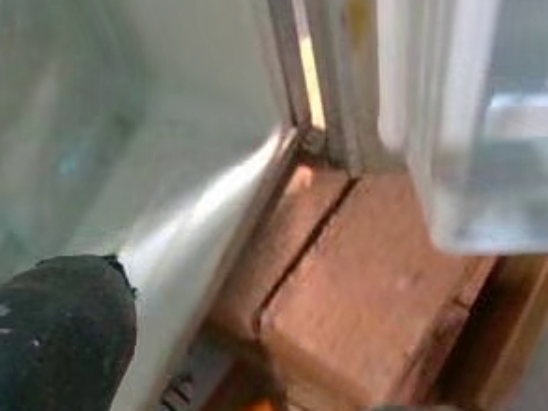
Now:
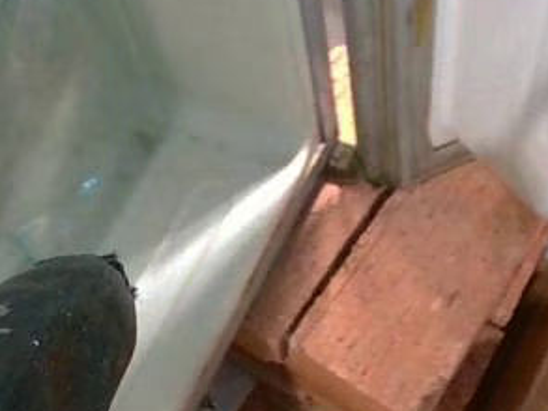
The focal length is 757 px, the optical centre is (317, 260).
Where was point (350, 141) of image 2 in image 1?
[321, 125]
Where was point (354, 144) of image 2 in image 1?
[324, 129]
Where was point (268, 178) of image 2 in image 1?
[241, 161]
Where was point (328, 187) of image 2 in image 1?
[301, 170]
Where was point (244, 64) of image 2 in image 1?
[216, 51]
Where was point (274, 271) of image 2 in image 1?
[247, 251]
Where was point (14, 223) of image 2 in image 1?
out of view
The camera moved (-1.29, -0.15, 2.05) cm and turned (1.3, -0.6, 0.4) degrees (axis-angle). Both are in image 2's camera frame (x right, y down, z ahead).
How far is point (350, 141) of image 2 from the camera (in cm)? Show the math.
In image 1: (321, 125)
Lens distortion: small
Without the rotation = (321, 125) rotated by (-1.3, 0.6, -0.4) degrees = (328, 143)
Shift in x = 328 - 350 = -22 px
Pixels from centre = 328 - 317 = 11 px
Depth = (focal length × move right - pixels from centre × move ahead) / shift = (757 × (-1.29) - 11 × 2.05) / (-22) = (-976.53 - 22.55) / (-22) = -999.08 / (-22) = 45.4 cm
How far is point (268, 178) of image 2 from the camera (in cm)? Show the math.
In image 1: (241, 161)
Lens distortion: small
Without the rotation = (241, 161) rotated by (-1.3, 0.6, -0.4) degrees = (249, 179)
Shift in x = 249 - 268 = -19 px
Pixels from centre = 249 - 317 = -68 px
Depth = (focal length × move right - pixels from centre × move ahead) / shift = (757 × (-1.29) - (-68) × 2.05) / (-19) = (-976.53 - (-139.4)) / (-19) = -837.13 / (-19) = 44.1 cm
